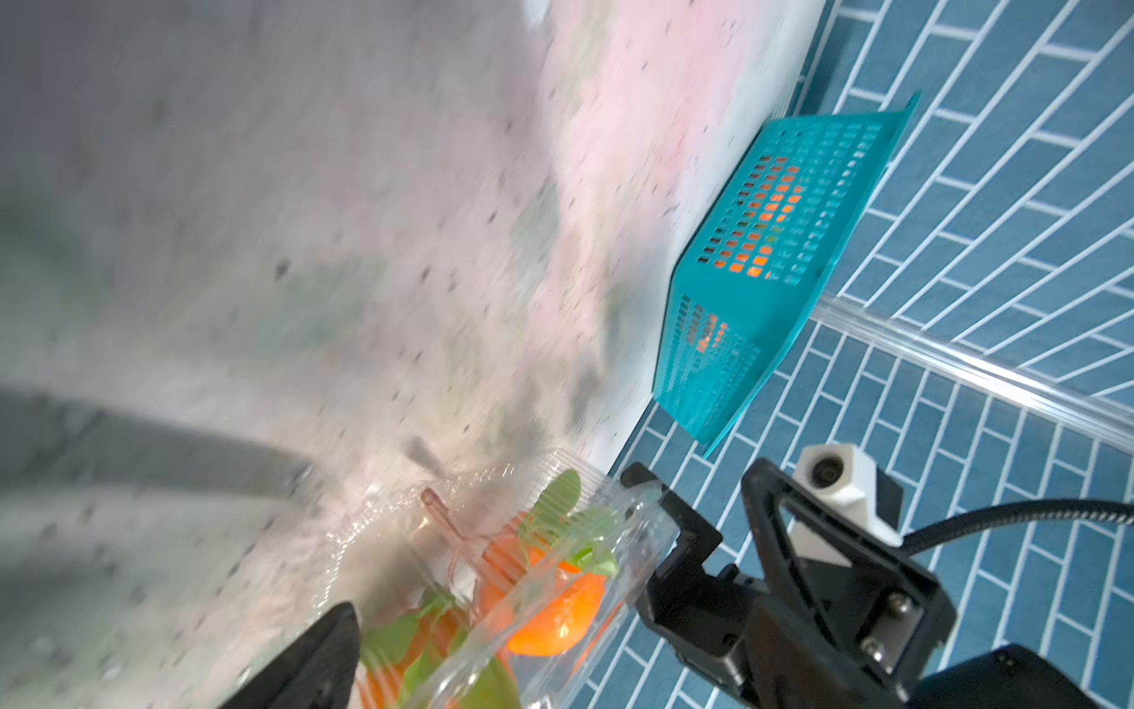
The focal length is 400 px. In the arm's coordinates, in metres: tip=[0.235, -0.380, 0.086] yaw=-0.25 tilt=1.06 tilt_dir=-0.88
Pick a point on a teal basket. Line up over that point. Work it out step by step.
Teal basket: pixel (762, 254)
Where the gripper would land: (361, 441)
Error right in the picture ≈ 0.289 m
Error up in the picture ≈ -0.112 m (measured in the arm's xy plane; from this camera angle, the point appears above the landing spot)
Picture right, in the arm's axes = (cos(yaw), sin(yaw)) = (cos(-0.25), sin(-0.25)) = (0.969, -0.247)
Picture up, in the arm's axes = (-sin(yaw), cos(yaw)) = (0.247, 0.969)
Move = error right · picture right + error up · picture up = 0.289 · (0.969, -0.247) + (-0.112) · (0.247, 0.969) = (0.252, -0.180) m
Goal = tip + move = (0.235, -0.380) + (0.252, -0.180) = (0.487, -0.560) m
Length of the move = √(0.252² + (-0.180)²) = 0.310 m
Lined up before moving (within 0.02 m)? 0.310 ≥ 0.02, so no
